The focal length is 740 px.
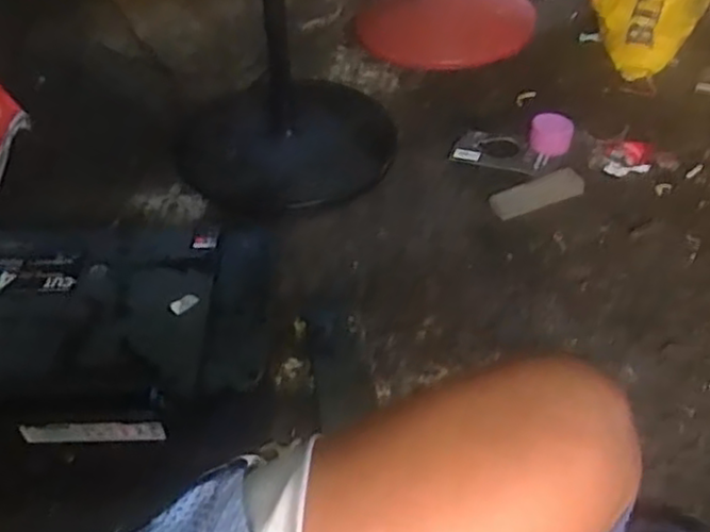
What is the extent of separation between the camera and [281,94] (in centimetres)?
130.6

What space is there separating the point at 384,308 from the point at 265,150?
1.251 ft

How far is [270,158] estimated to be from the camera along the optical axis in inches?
50.04

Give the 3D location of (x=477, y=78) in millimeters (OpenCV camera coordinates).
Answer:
(241, -370, 1455)

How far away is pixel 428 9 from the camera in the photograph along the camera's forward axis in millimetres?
1534

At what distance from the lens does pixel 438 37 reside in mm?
1493

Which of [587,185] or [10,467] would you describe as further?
[587,185]

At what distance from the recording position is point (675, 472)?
87.2 cm

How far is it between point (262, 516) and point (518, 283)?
78.0 cm

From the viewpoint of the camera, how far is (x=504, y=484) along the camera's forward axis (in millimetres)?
325

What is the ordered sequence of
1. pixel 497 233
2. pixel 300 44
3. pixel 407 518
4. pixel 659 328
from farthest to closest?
pixel 300 44 > pixel 497 233 > pixel 659 328 > pixel 407 518

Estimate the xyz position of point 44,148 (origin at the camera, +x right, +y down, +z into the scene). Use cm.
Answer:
(-67.5, -25.6, 165.7)

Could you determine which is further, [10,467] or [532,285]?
[532,285]

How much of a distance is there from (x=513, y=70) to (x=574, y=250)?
535 mm

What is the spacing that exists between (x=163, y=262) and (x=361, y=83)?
70.3 cm

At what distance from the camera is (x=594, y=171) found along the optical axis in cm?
122.7

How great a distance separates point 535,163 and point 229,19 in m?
0.804

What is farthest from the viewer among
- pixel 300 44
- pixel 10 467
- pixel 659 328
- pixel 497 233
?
pixel 300 44

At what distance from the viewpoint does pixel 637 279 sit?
1.078m

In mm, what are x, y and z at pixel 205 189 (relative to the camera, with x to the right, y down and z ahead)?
(-247, -127, 1255)

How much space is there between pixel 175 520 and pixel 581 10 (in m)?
1.480

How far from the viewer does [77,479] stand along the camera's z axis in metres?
0.906

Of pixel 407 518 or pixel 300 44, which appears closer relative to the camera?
pixel 407 518
